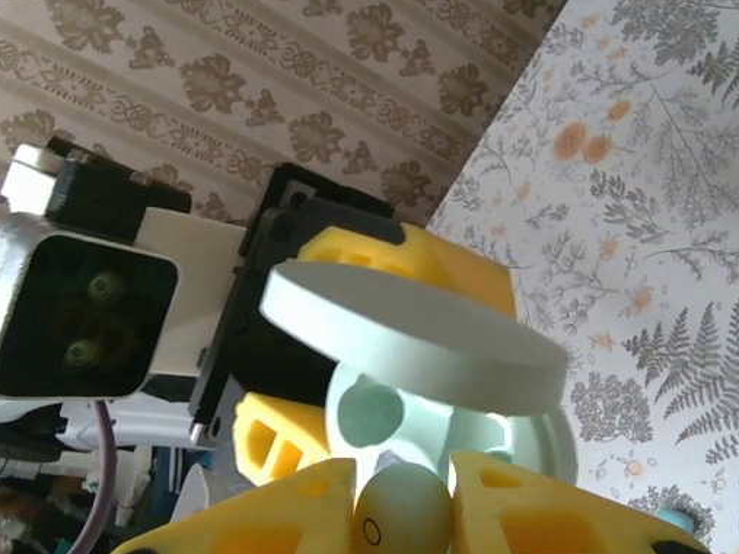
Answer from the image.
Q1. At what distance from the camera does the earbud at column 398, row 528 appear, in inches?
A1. 3.2 inches.

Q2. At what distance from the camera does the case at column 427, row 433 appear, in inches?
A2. 4.5 inches.

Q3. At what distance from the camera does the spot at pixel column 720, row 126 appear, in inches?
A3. 16.0 inches.

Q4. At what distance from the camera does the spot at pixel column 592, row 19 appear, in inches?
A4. 22.6 inches.

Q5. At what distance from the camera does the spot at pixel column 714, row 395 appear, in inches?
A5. 13.7 inches.

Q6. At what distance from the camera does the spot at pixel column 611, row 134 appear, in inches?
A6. 19.6 inches.

